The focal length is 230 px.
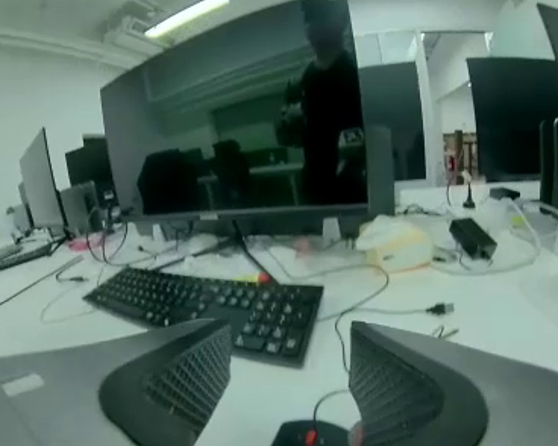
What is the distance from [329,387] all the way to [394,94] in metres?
0.72

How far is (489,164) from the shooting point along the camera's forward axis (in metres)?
0.52

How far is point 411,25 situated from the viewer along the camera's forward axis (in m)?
1.87

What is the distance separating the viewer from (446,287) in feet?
0.94

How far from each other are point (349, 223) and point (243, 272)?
0.26 metres

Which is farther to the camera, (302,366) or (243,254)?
(243,254)

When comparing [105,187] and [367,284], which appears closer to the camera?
[367,284]

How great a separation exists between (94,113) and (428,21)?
445.5cm

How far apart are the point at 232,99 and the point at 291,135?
0.13m

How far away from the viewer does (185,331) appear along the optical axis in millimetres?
92

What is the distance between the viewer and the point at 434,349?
2.67 inches

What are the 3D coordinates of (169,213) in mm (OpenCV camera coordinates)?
(-249, -21, 495)

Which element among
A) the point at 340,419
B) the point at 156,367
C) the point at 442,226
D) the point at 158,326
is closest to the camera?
the point at 156,367

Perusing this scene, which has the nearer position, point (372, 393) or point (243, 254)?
point (372, 393)

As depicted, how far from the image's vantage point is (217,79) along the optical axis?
360 mm

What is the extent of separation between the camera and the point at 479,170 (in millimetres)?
538

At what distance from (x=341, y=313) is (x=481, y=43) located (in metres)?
3.62

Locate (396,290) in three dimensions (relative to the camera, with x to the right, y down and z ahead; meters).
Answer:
(0.173, 0.102, 0.308)

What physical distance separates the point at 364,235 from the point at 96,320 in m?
0.48

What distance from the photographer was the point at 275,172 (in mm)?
384

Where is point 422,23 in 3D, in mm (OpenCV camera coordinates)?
(1640, -2322, 1819)

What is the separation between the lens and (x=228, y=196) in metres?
0.43

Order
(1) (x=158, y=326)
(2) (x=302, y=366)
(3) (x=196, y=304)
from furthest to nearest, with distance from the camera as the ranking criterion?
1. (3) (x=196, y=304)
2. (1) (x=158, y=326)
3. (2) (x=302, y=366)
